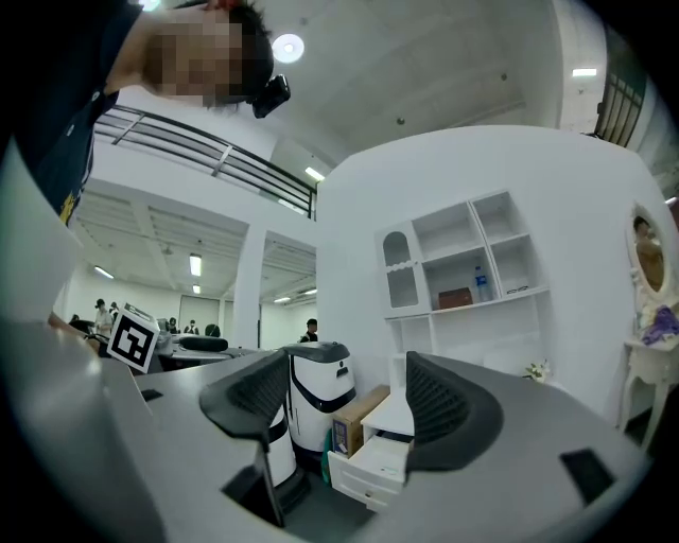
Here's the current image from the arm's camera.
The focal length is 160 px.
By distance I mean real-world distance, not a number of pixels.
1. What's the length of the vector from pixel (421, 187) to pixel (280, 132)? Answer in a sentence.
I get 11.7 feet.
2. In this picture, how far from the camera is pixel (195, 226)? Tell me briefly.
Around 6.1 feet.
3. Identify whichever of pixel (315, 238) and pixel (280, 132) lies farther from the camera. Answer in a sentence.
I think pixel (280, 132).
